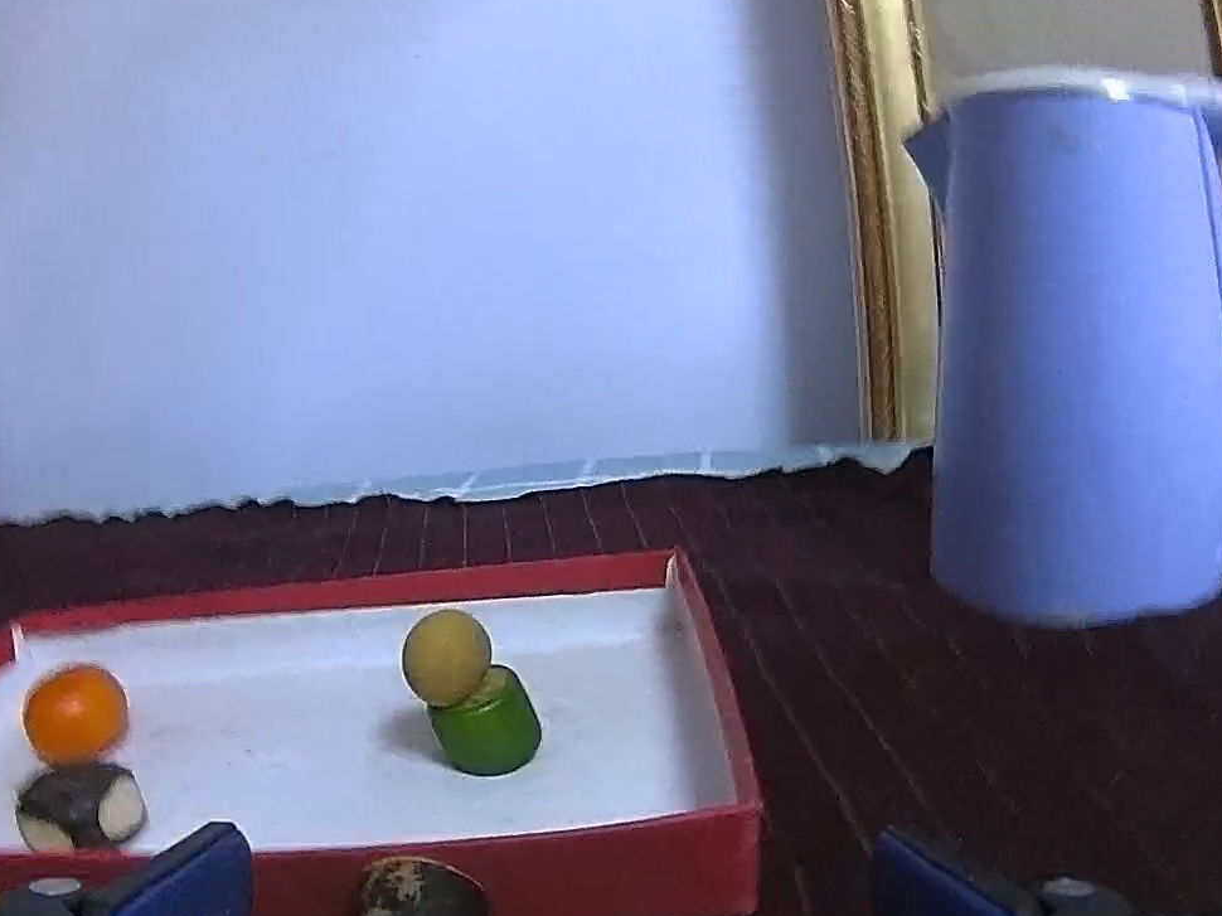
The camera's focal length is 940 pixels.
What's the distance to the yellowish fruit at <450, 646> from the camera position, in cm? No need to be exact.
28 cm
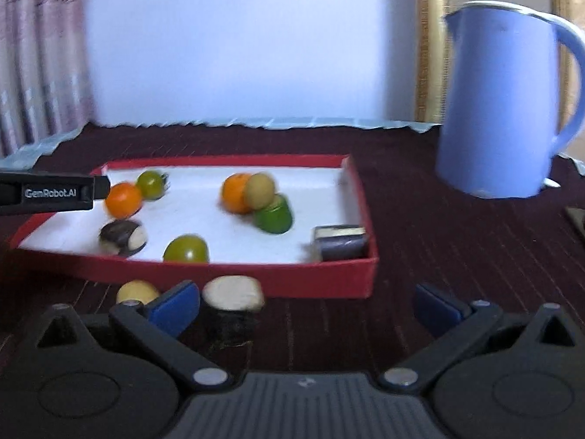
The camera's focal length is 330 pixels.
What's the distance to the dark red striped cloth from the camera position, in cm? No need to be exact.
24 cm
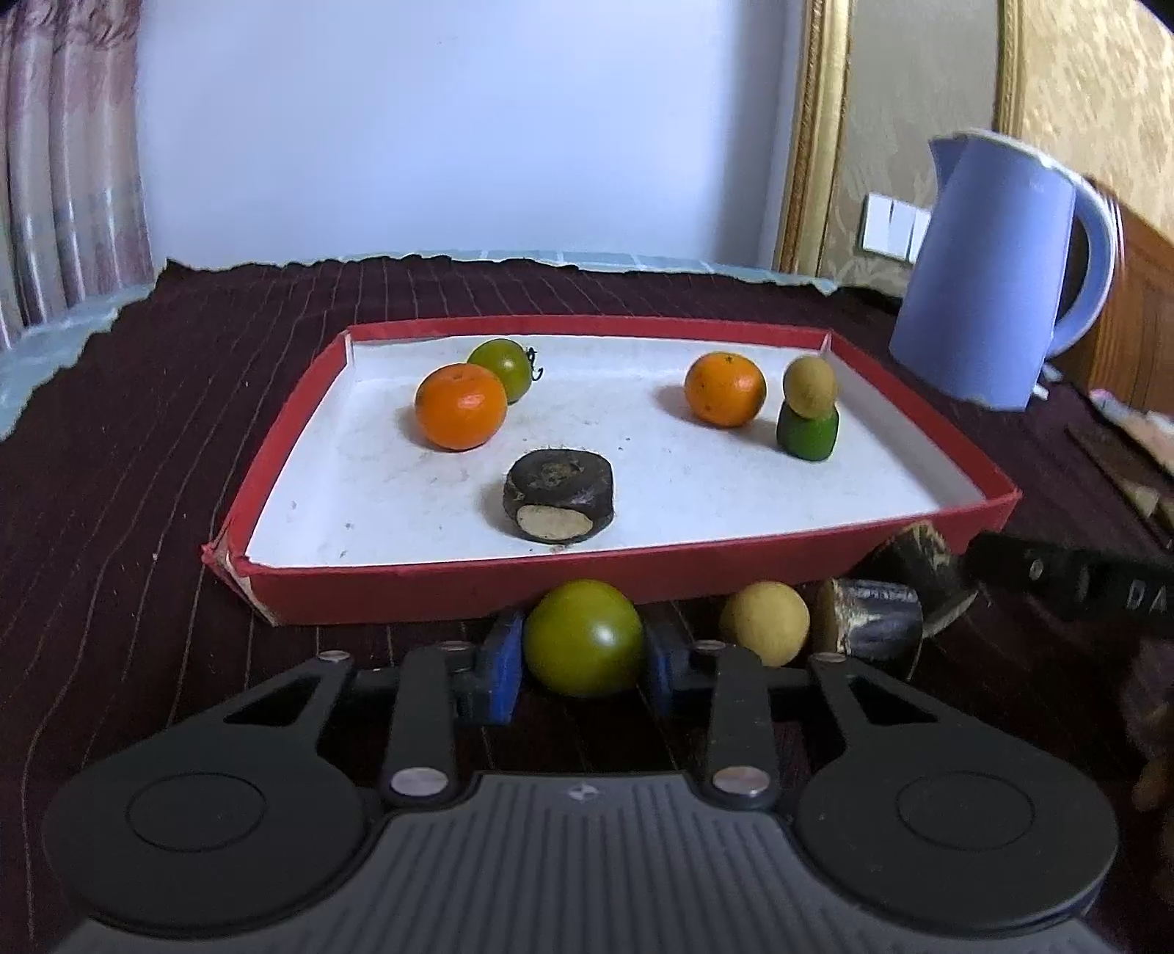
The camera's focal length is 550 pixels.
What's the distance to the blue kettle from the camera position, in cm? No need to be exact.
35 cm
